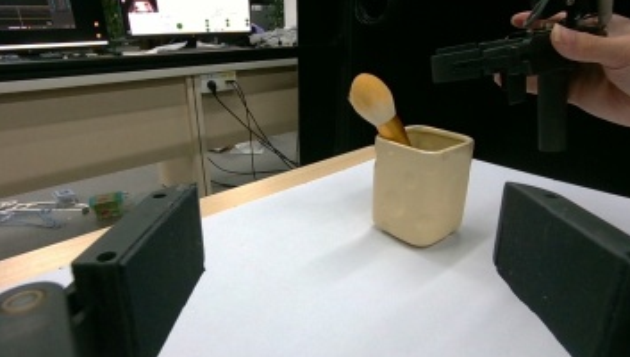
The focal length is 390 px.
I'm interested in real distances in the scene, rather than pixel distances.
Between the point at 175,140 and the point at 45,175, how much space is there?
0.482 meters

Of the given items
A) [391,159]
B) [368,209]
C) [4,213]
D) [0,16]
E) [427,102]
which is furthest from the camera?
[4,213]

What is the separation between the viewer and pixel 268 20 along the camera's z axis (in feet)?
13.935

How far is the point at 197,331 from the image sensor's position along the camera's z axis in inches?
12.05

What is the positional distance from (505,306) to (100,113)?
1495mm

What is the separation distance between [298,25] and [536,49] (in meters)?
1.224

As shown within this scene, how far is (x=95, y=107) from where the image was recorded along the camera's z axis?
1406mm

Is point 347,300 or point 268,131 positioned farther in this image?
point 268,131

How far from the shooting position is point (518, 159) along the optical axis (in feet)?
3.813

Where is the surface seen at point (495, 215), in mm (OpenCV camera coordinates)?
(223, 45, 476)

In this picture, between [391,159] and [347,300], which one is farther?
[391,159]

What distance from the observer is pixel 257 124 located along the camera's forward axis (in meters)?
1.853

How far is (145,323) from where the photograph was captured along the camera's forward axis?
74 millimetres

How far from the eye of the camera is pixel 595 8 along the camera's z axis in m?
0.301

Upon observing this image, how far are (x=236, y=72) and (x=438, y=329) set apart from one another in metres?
1.581

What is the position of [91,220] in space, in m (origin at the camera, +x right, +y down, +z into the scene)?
(-1.032, 0.194, 1.796)

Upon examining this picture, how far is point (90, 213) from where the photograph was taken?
6.082 feet

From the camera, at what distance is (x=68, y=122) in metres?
1.371

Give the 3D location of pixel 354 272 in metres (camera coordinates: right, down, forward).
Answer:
(0.038, 0.091, 0.374)

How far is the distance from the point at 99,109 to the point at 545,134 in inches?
58.12

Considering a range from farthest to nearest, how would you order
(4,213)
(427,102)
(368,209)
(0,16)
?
(4,213) > (0,16) > (427,102) > (368,209)

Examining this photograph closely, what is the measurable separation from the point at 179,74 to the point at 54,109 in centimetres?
43.4

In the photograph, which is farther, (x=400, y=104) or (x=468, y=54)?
(x=400, y=104)
